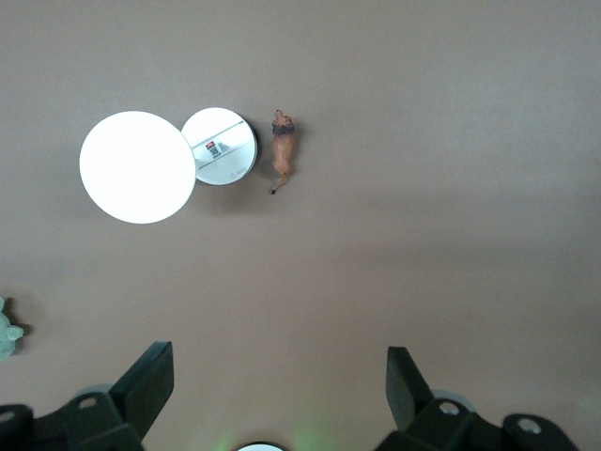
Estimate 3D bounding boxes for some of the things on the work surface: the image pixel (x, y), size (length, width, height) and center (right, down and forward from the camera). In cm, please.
brown animal figurine: [283, 126]; [12.1, 3.2, 7.6]; [-2.6, -11.0, 56.6] cm

